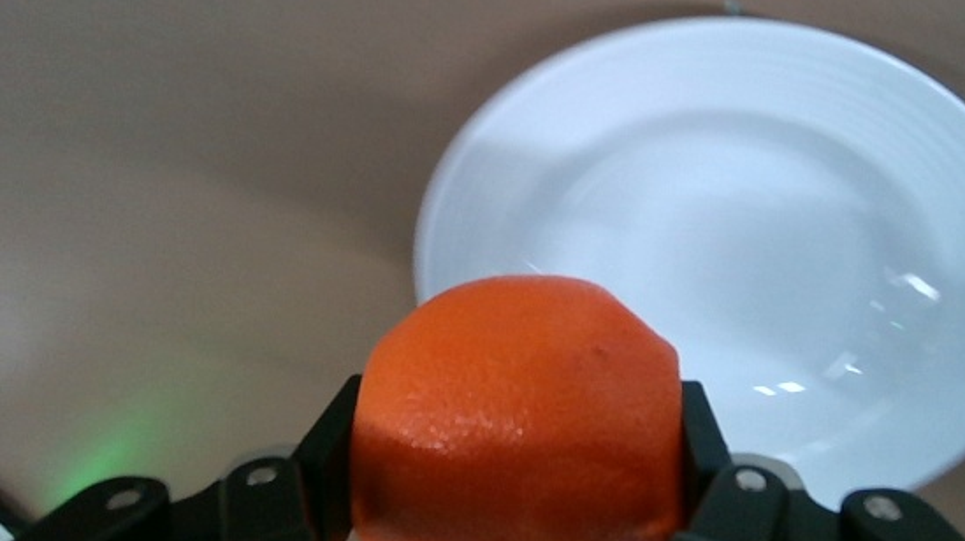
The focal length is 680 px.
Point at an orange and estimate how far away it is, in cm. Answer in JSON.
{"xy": [517, 425], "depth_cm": 11.5}
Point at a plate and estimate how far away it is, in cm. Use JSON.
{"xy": [811, 218], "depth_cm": 24.8}
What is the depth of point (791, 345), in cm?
27.2
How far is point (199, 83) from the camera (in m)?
0.279
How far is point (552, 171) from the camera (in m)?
0.247
